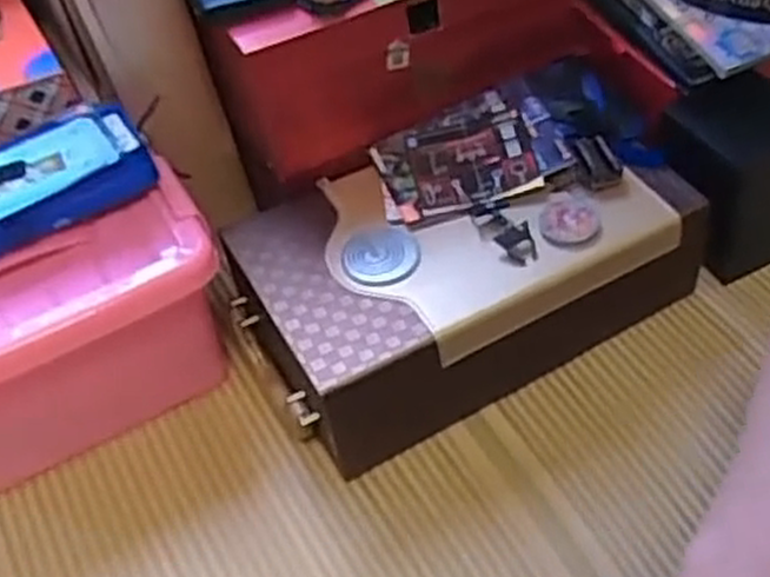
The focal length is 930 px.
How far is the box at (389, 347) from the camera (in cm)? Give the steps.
Edges: (287, 391), (693, 187)
True size ~ 37.9 cm
Apparent size = sqrt((693 - 287)**2 + (391 - 187)**2) = 454 px
Distance = focal length * true size / apparent size = 930 * 37.9 / 454 = 77.6 cm
